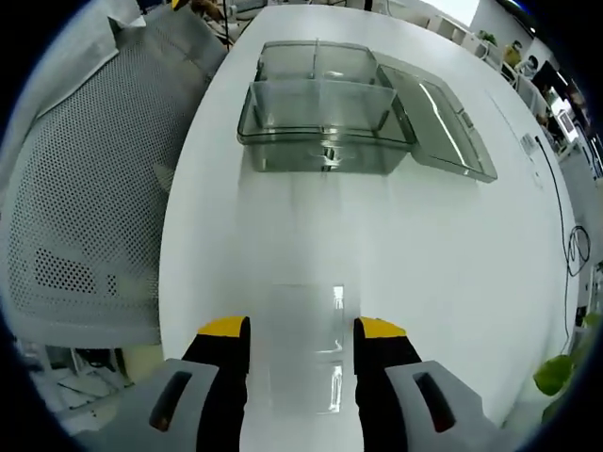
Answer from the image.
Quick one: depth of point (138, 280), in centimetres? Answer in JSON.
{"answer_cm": 11.9}
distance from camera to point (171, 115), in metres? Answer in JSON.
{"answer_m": 0.169}
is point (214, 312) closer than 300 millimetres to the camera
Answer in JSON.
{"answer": true}
